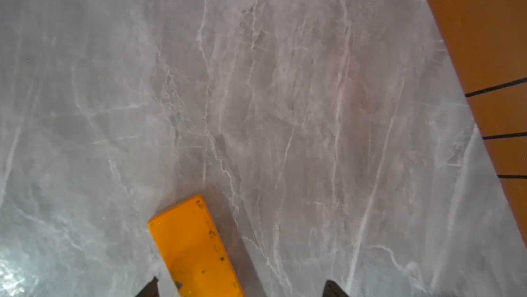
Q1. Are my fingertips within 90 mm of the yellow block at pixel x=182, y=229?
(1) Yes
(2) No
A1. 1

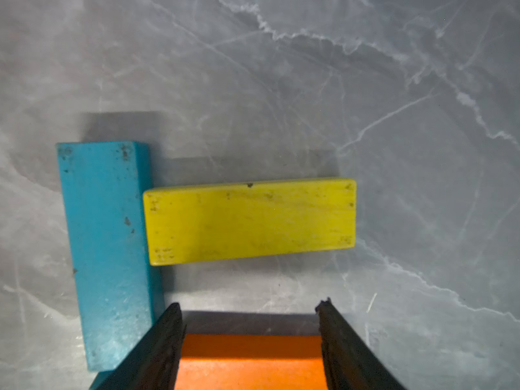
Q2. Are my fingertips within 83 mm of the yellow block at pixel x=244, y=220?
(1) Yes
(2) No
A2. 1

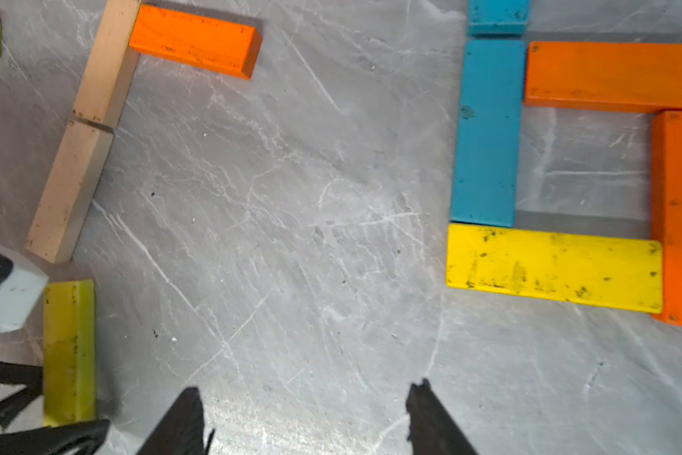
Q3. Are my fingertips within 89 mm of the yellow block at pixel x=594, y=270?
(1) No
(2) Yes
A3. 1

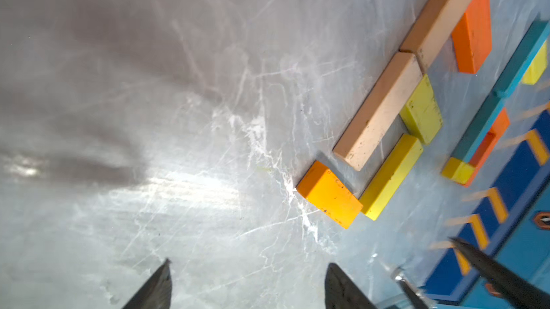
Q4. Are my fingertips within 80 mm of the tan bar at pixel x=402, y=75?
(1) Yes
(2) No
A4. 2

